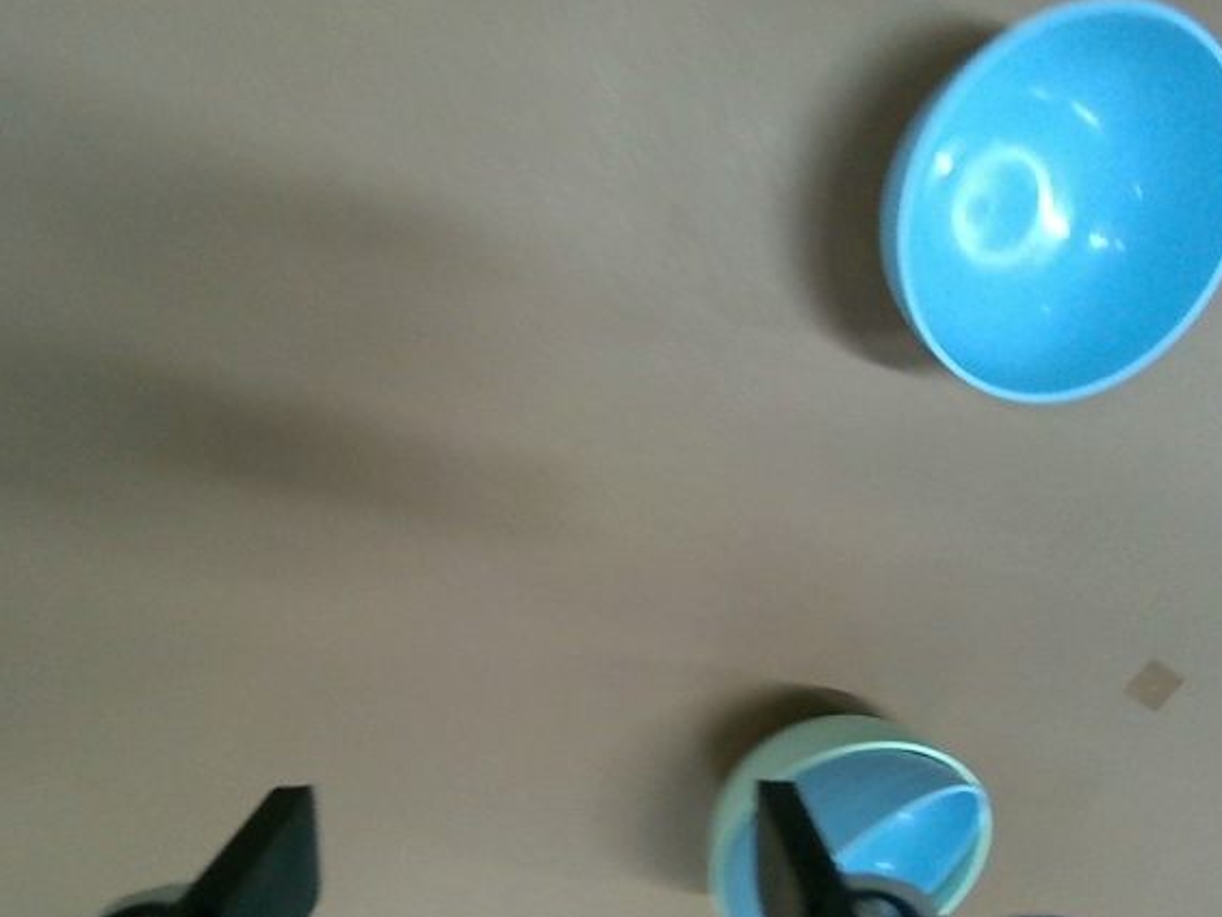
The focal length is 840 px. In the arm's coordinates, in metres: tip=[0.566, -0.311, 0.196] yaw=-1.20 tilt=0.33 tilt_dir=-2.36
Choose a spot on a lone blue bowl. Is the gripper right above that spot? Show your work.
Lone blue bowl: pixel (1071, 200)
Where the gripper would land: (499, 459)
Gap right in the image ≈ 0.232 m
Gap up in the image ≈ 0.098 m
Image right, in the arm's axes = (cos(yaw), sin(yaw)) = (cos(-1.20), sin(-1.20)) = (0.362, -0.932)
Image up, in the arm's axes = (-sin(yaw), cos(yaw)) = (0.932, 0.362)
Move = gap right × image right + gap up × image up = 0.232 × (0.362, -0.932) + 0.098 × (0.932, 0.362) = (0.175, -0.181) m
Goal = tip + move = (0.566, -0.311) + (0.175, -0.181) = (0.741, -0.492) m
Length of the move = √(0.175² + (-0.181)²) = 0.252 m
Lined up (within 0.02 m)? 0.252 ≥ 0.02, so no
